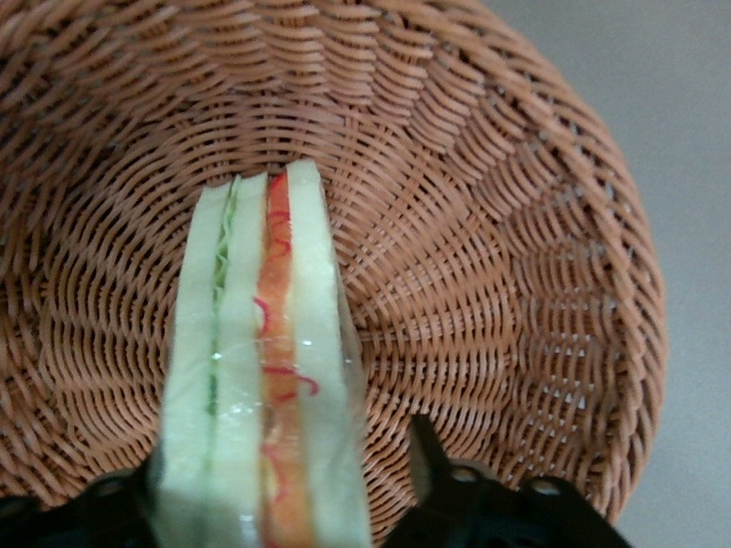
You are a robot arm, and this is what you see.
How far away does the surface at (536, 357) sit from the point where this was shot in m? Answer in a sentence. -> The surface at (536, 357) has a depth from the camera of 0.194 m.
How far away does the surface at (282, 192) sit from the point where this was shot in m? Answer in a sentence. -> The surface at (282, 192) has a depth from the camera of 0.155 m.
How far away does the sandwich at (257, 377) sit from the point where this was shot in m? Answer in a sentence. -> The sandwich at (257, 377) has a depth from the camera of 0.119 m.
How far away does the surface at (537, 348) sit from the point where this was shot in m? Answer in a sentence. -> The surface at (537, 348) has a depth from the camera of 0.194 m.
